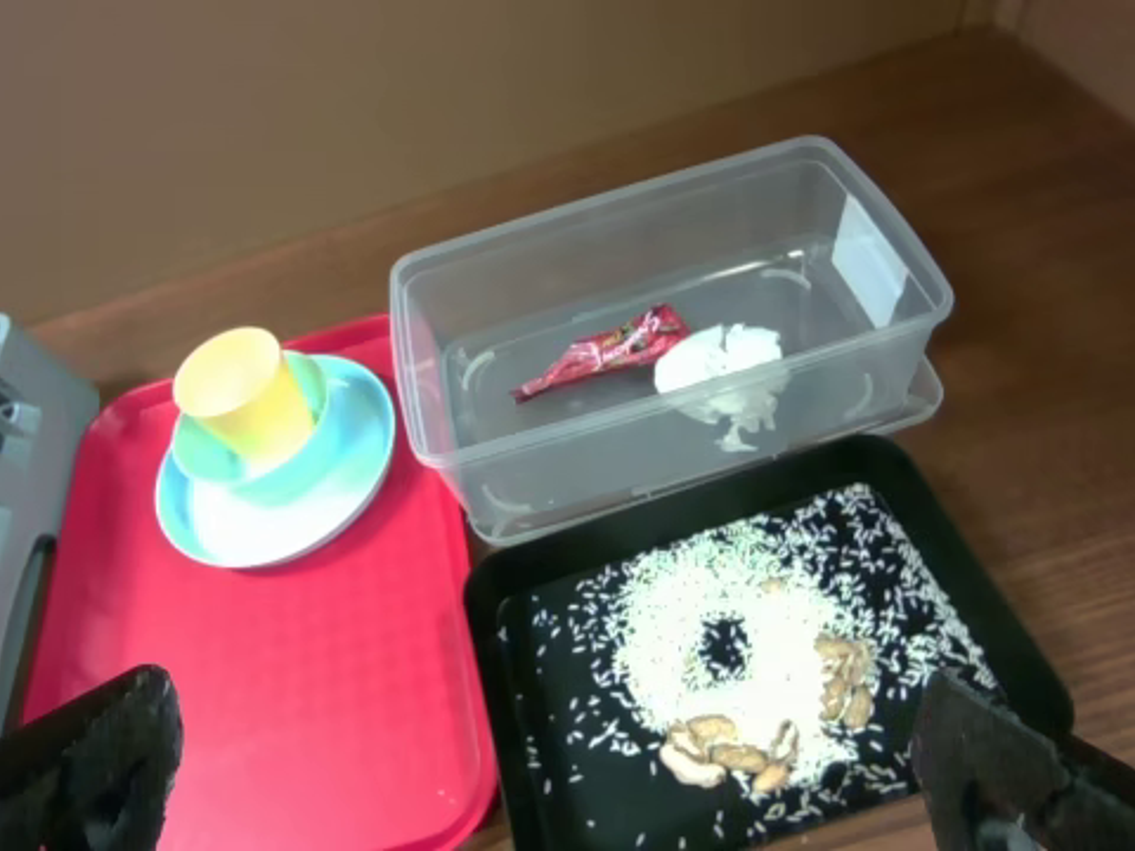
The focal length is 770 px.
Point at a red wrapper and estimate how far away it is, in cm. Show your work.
Location: (630, 346)
Endpoints: (513, 396), (682, 322)
Size in pixels = √((682 - 513)² + (396 - 322)²) = 184 px
Real size ≈ 13.3 cm
Distance from the camera = focal length × real size / size in pixels = 770 × 13.3 / 184 = 55.7 cm
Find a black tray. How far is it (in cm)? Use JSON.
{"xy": [639, 804], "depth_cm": 39.2}
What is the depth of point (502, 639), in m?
0.456
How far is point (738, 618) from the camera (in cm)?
43.9
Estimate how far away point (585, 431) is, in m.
0.424
